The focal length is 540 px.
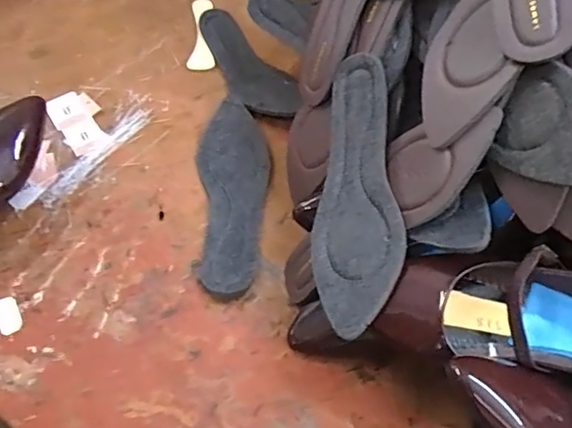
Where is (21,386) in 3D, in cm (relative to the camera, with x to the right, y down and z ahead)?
(-24.7, 16.2, 50.4)

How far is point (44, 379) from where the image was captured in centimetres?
50.6

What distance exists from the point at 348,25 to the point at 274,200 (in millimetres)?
205

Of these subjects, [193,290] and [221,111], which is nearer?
[193,290]

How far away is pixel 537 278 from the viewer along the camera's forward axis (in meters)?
0.43

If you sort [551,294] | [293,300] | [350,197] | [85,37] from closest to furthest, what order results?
[551,294] < [350,197] < [293,300] < [85,37]

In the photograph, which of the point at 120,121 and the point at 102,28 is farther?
the point at 102,28

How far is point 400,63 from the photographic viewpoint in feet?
1.60

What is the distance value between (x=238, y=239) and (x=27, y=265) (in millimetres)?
224

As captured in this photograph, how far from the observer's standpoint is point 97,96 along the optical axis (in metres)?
0.71

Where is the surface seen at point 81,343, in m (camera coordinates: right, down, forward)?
(-0.198, 0.125, 0.522)

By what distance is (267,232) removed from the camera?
58.8cm

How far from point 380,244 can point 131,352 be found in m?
0.26

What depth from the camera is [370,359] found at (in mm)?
509

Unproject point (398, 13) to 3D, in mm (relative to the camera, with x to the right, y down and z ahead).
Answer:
(100, -179, 482)

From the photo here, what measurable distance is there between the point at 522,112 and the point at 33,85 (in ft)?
2.02

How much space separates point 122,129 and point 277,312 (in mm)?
309

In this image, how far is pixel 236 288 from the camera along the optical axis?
54.2cm

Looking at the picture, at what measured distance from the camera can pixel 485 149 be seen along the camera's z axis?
0.41 metres

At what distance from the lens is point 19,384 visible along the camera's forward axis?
0.51 meters

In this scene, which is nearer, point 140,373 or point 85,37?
point 140,373

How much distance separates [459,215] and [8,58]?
0.67 meters

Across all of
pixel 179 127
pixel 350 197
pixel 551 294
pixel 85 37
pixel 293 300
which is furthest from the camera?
pixel 85 37
